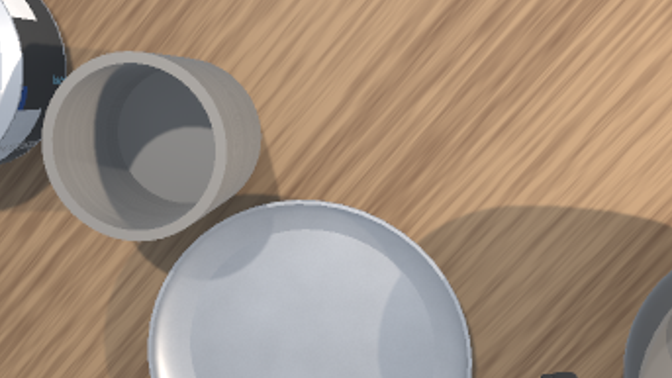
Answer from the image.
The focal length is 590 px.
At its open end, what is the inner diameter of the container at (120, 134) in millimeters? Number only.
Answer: 56
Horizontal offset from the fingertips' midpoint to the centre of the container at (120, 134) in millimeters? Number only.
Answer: 80
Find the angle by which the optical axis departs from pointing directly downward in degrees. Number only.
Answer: 13
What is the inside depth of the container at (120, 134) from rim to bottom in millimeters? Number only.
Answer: 42
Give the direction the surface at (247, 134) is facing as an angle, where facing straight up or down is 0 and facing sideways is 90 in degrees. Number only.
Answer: 89
